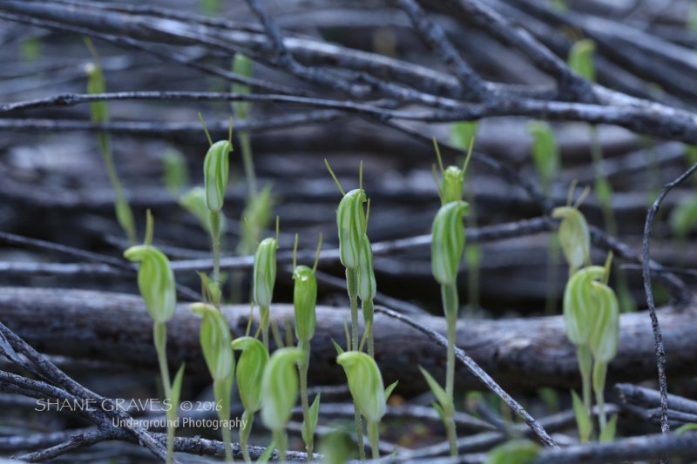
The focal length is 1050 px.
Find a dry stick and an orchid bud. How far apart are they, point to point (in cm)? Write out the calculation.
Dry stick: pixel (477, 373), depth ≈ 20.4 cm
Orchid bud: pixel (448, 241), depth ≈ 17.6 cm
Difference across the image ≈ 2.7 cm
Depth difference = 20.4 - 17.6 = 2.8 cm
Total distance = √(difference across the image² + depth difference²) = √(2.7² + 2.8²) = 3.9 cm
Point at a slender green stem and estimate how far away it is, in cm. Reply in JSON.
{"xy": [355, 346], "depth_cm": 19.8}
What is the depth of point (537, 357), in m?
0.268
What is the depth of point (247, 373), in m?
0.190
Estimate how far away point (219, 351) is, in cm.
18.1
